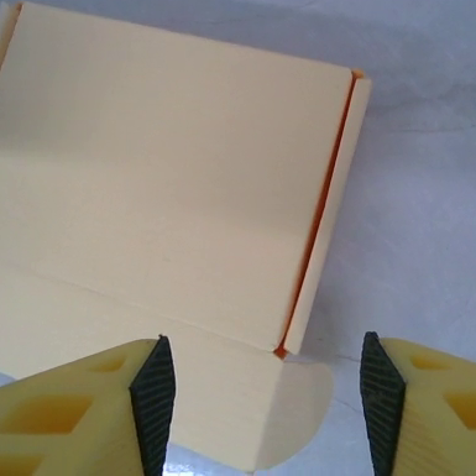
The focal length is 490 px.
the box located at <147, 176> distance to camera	180 mm
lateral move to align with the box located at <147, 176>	43 mm to the left
